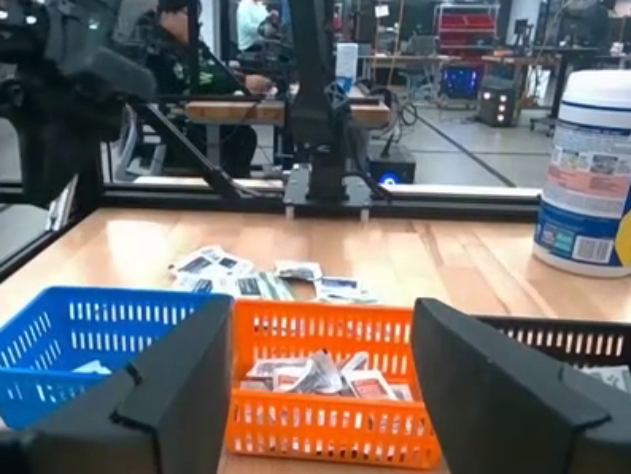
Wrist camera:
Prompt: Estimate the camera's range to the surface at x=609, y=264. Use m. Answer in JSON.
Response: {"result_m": 0.582}

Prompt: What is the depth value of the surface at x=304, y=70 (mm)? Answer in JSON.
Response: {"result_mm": 665}

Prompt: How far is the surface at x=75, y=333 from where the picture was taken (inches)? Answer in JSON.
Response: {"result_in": 15.4}

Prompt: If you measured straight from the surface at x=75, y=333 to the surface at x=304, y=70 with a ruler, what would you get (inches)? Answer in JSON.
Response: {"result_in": 17.1}

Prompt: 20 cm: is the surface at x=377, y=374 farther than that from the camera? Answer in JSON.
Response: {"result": true}

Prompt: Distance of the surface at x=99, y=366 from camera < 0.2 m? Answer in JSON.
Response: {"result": false}

